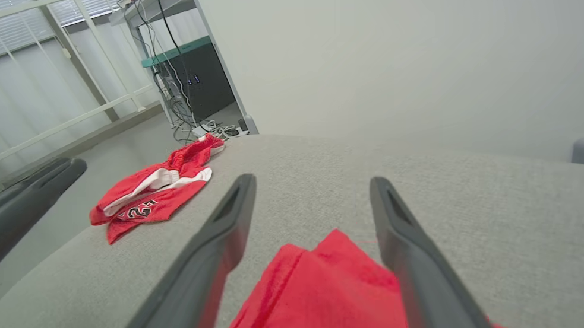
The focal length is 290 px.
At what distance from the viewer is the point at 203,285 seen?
6.7 cm

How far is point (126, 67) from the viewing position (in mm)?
2923

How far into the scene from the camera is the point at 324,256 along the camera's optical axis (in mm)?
208

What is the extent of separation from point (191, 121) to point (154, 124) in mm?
983

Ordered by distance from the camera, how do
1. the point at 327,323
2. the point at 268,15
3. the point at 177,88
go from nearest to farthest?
the point at 327,323, the point at 268,15, the point at 177,88

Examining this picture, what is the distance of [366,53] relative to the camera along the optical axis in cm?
62.4

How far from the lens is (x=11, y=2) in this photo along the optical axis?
2.403 meters

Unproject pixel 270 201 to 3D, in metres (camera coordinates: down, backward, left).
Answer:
(0.043, -0.336, 0.025)

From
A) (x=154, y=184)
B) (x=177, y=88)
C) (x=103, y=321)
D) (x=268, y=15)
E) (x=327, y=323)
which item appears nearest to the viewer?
(x=327, y=323)

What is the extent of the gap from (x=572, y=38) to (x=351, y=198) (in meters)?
0.417

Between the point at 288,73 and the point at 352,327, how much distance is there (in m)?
0.777

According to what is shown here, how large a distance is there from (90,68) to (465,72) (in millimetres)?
3236

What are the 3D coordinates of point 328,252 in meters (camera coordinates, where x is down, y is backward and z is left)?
(0.065, -0.211, -0.027)

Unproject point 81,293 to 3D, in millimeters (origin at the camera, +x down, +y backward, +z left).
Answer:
(141, -320, 227)

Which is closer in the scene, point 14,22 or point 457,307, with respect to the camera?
point 457,307

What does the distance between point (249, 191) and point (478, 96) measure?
561 millimetres

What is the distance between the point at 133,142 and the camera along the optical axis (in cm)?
257.7

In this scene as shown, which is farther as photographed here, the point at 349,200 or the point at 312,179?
the point at 312,179

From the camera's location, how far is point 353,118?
0.755 metres

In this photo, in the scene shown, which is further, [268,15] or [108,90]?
[108,90]

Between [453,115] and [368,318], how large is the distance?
0.539 metres

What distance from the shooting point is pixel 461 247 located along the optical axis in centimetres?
19.9

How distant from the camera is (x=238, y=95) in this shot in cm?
108.5
